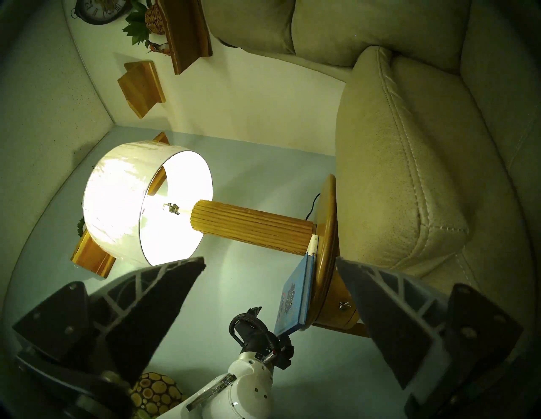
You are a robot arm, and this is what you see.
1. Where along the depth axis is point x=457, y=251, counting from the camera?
13.2 cm
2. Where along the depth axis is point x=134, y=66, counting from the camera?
109.2 cm
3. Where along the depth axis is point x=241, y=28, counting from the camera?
48.1 cm
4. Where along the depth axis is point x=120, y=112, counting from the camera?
156.4 cm
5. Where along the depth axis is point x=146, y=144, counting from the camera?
67.5 cm
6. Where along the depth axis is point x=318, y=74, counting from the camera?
97.4 cm
